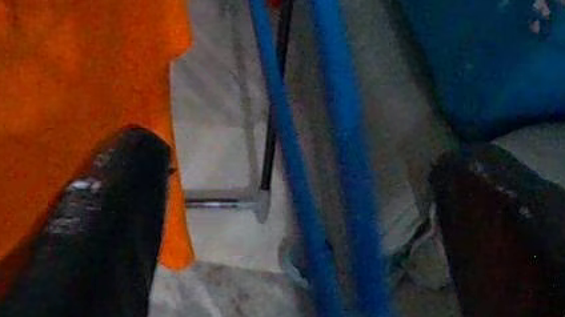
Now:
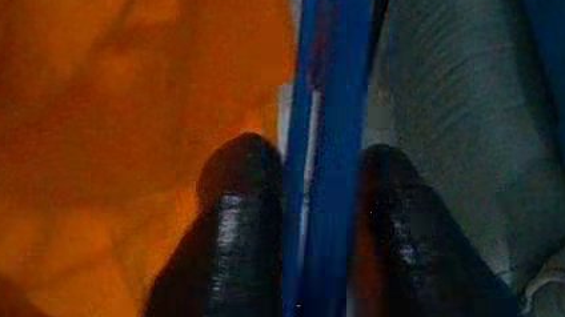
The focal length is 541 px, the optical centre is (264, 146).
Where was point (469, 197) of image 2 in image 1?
[378, 156]
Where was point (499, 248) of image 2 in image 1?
[405, 188]
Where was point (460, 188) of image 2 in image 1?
[369, 151]
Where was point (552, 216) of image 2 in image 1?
[440, 153]
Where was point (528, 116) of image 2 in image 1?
[413, 83]
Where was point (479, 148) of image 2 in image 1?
[379, 115]
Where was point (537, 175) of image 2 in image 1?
[426, 125]
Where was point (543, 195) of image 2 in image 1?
[431, 139]
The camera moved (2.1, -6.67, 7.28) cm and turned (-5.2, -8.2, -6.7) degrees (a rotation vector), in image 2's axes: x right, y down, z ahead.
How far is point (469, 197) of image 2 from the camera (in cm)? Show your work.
In image 1: (378, 156)
Lens distortion: small
Without the rotation = (378, 156) rotated by (5.2, 8.2, 6.7) degrees = (463, 125)
Disparity in y = 125 − 197 = -72 px
Pixels from centre = 125 − 146 = -21 px
Depth = (focal length × move down − pixels from centre × move ahead) / disparity = (541 × (-6.67) − (-21) × 7.28) / (-72) = (-3608.47 − (-152.88)) / (-72) = -3455.59 / (-72) = 48.0 cm
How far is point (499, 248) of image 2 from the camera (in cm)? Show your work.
In image 1: (405, 188)
Lens distortion: small
Without the rotation = (405, 188) rotated by (5.2, 8.2, 6.7) degrees = (487, 161)
Disparity in y = 161 − 248 = -87 px
Pixels from centre = 161 − 146 = 15 px
Depth = (focal length × move down − pixels from centre × move ahead) / disparity = (541 × (-6.67) − 15 × 7.28) / (-87) = (-3608.47 − 109.2) / (-87) = -3717.67 / (-87) = 42.7 cm
